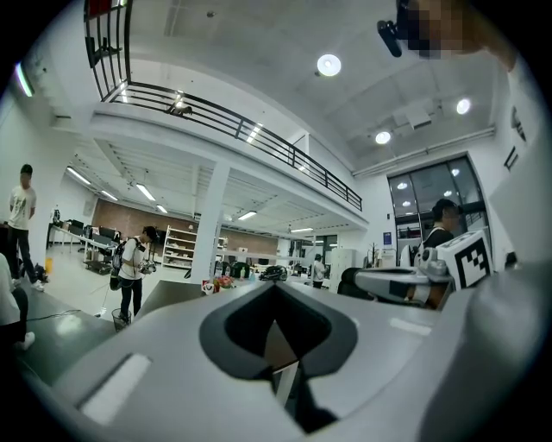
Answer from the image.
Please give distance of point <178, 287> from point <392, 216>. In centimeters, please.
About 592.9cm.

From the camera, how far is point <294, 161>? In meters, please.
Around 2.633m.

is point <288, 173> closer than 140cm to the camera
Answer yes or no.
no

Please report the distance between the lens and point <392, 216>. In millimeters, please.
Depth: 3729mm.

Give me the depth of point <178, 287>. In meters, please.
Looks like 0.979m.

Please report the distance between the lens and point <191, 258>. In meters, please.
About 4.939m from the camera.

